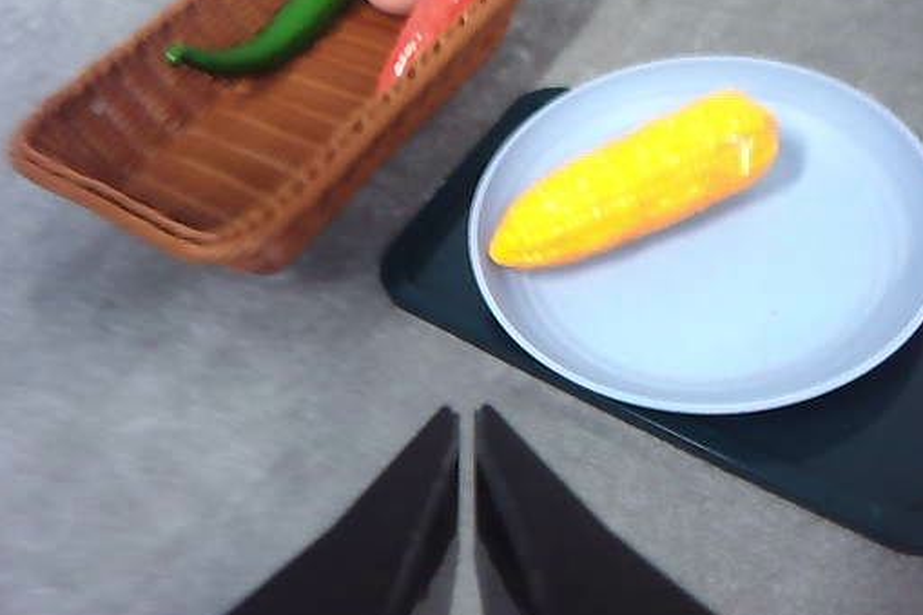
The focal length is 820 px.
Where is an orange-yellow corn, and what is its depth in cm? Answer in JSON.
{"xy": [635, 182], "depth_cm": 35.1}
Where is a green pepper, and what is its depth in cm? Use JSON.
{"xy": [281, 22], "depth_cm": 51.4}
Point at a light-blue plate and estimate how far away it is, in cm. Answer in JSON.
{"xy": [811, 271], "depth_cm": 35.0}
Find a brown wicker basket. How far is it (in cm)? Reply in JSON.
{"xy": [260, 100], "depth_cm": 50.9}
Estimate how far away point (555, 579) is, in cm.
7.4
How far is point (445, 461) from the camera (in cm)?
9.9
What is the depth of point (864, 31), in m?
0.449
